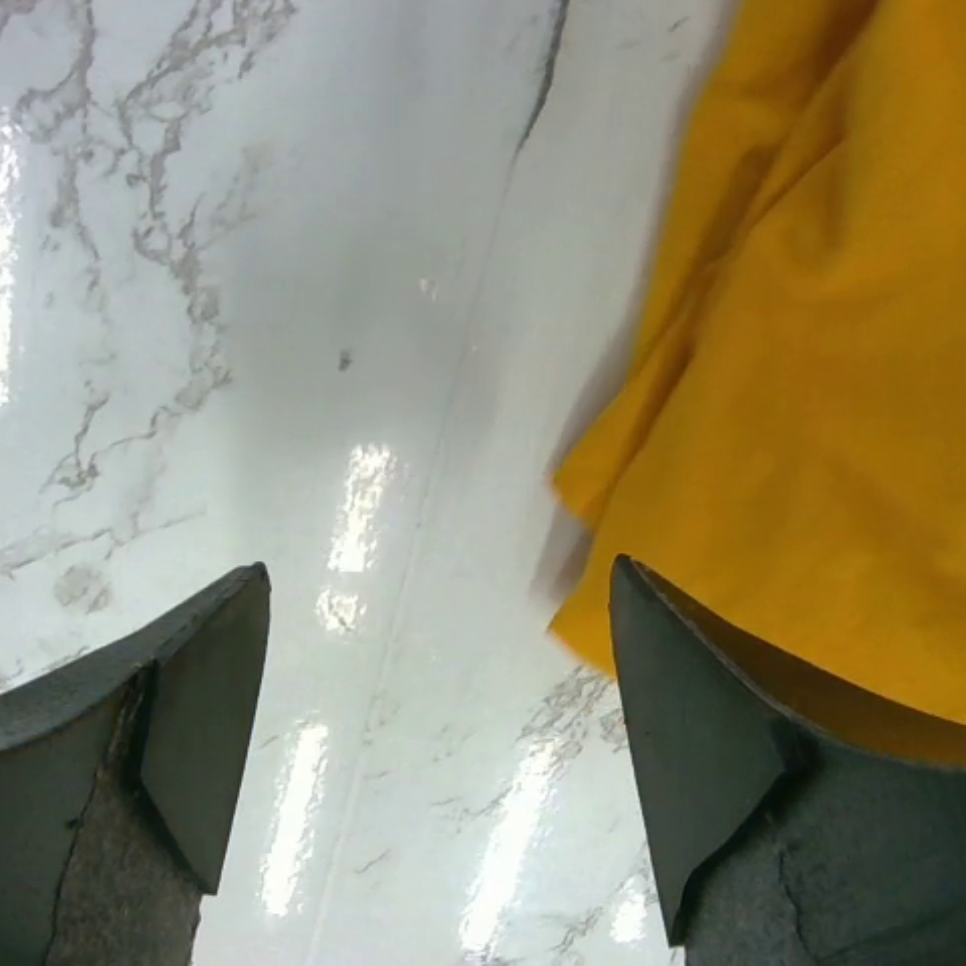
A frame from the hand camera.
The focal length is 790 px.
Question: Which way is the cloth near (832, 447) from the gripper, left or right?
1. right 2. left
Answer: 1

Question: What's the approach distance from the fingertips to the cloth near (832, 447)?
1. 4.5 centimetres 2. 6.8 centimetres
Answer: 1

